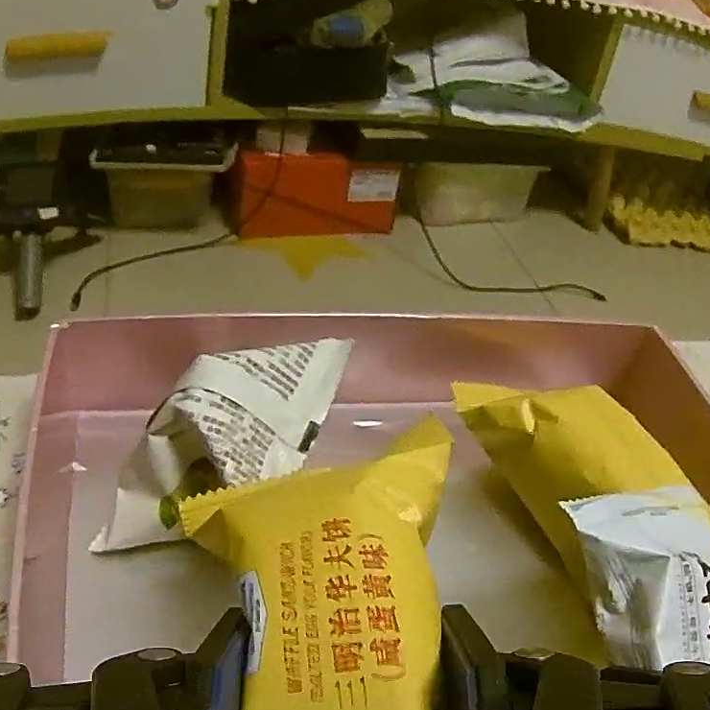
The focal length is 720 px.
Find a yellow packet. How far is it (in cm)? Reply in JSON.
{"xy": [559, 443], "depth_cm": 23.4}
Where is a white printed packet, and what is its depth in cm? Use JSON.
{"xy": [666, 586], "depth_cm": 16.4}
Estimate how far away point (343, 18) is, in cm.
72.0
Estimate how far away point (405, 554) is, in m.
0.14
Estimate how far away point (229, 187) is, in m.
0.93
